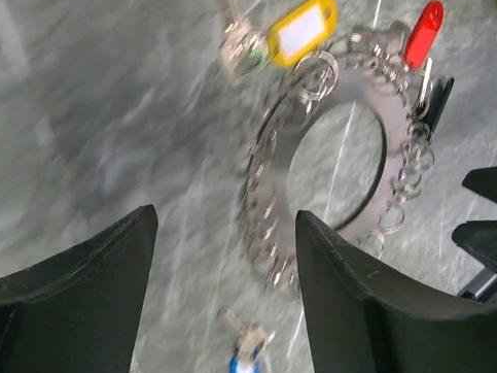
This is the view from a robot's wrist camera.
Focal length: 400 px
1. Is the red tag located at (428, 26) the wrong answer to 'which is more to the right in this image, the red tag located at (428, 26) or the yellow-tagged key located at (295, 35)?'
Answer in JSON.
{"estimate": "no"}
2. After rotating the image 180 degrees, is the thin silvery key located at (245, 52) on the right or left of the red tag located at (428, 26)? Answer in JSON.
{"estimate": "right"}
